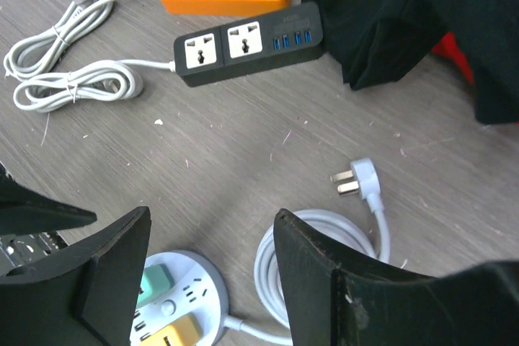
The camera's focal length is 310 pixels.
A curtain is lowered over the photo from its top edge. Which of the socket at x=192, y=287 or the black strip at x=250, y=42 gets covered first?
the black strip
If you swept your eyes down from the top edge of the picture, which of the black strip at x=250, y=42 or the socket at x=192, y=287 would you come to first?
the black strip
